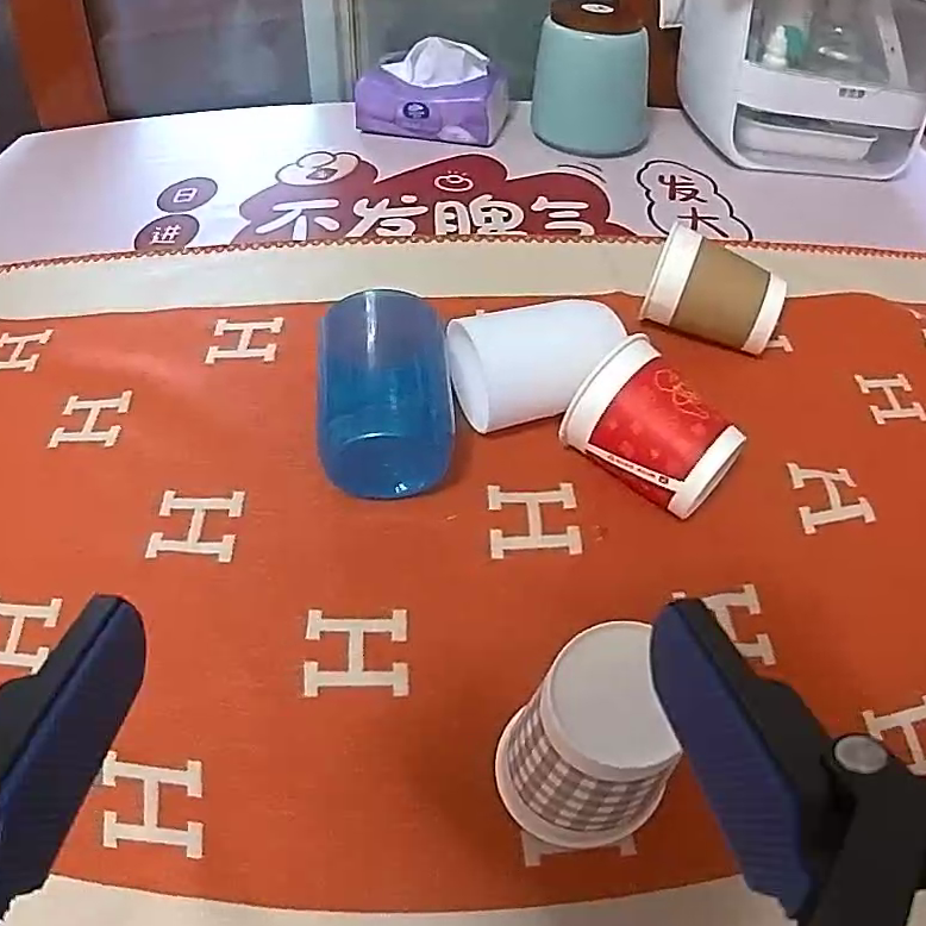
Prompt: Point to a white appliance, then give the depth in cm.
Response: (814, 20), 55.3 cm

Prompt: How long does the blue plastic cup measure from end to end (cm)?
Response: 11.8 cm

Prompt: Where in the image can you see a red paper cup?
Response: (650, 425)

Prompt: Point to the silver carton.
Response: not in view

